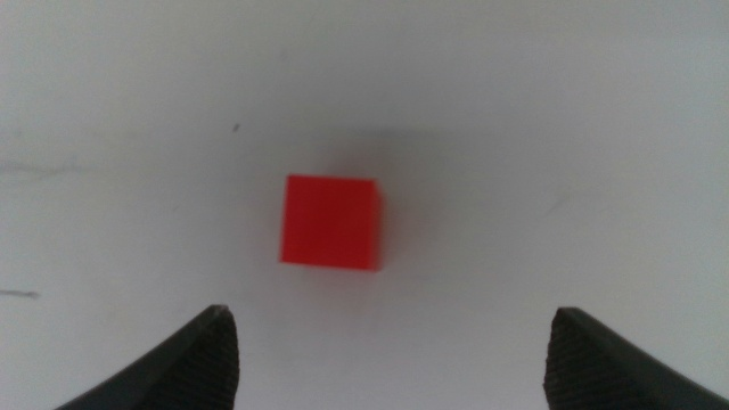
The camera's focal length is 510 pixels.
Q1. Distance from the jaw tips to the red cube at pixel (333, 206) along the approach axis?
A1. roughly 137 millimetres

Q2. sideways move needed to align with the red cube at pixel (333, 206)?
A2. left: 23 millimetres

